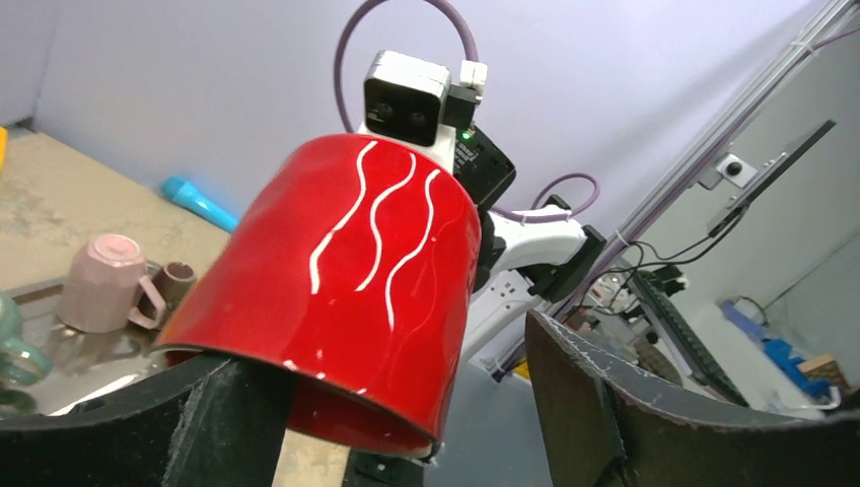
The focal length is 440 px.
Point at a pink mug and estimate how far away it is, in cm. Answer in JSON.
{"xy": [101, 284], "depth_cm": 51.4}
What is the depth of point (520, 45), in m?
0.711
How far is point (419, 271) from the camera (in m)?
0.121
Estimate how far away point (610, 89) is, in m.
0.737
